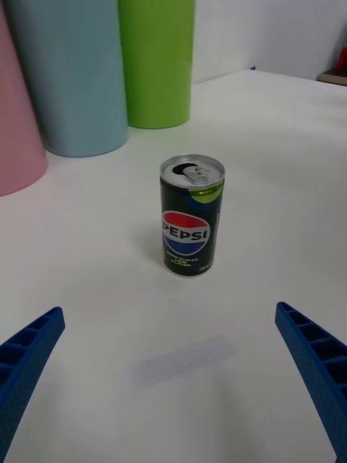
Could you tell me whether the can seen at (191, 215) would fit into a gap 3 cm wide?
a. No b. Yes
=> a.
Longest visible extent of the can seen at (191, 215)?
a. 11.2 cm b. 28.0 cm c. 17.7 cm
=> a.
Please tell me the depth of the can seen at (191, 215) as seen from the camera.
a. 15.1 cm b. 22.6 cm c. 33.8 cm d. 10.1 cm
=> b.
